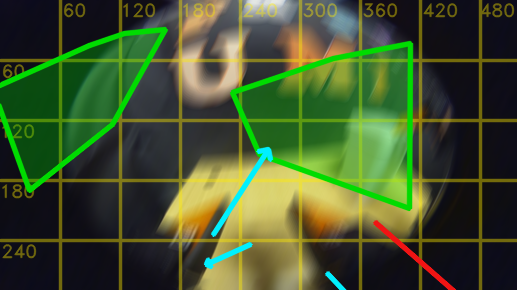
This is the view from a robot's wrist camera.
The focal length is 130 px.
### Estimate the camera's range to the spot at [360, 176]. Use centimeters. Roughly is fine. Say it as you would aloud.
twenty-six centimetres

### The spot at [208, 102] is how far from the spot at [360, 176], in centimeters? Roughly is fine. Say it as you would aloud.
fifty-six centimetres

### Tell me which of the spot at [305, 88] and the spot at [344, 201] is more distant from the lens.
the spot at [305, 88]

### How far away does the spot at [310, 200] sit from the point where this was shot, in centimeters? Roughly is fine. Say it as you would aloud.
thirty-three centimetres

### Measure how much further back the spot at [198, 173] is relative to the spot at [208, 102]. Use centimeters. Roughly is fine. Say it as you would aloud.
ten centimetres

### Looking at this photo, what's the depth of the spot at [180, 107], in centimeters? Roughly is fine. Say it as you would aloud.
forty-three centimetres

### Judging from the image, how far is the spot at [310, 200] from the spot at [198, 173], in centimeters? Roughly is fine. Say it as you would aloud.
forty-eight centimetres

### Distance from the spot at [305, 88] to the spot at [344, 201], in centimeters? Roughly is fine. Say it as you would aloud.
forty-six centimetres

